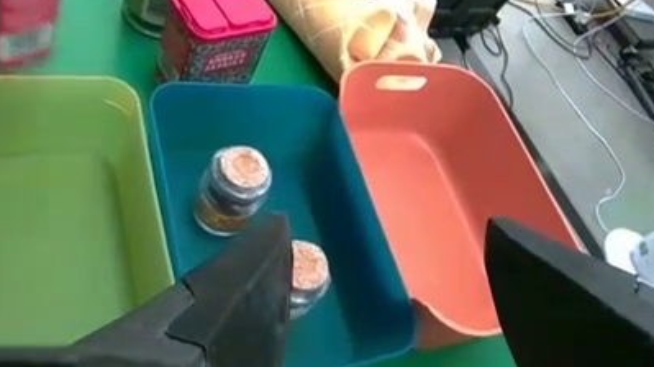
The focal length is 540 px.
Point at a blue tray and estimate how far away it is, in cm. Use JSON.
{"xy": [281, 118], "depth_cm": 38.0}
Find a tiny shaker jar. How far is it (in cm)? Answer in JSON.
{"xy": [236, 176], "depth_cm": 31.2}
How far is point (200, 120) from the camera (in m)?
0.35
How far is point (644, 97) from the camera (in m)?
2.76
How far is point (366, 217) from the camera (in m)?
0.34
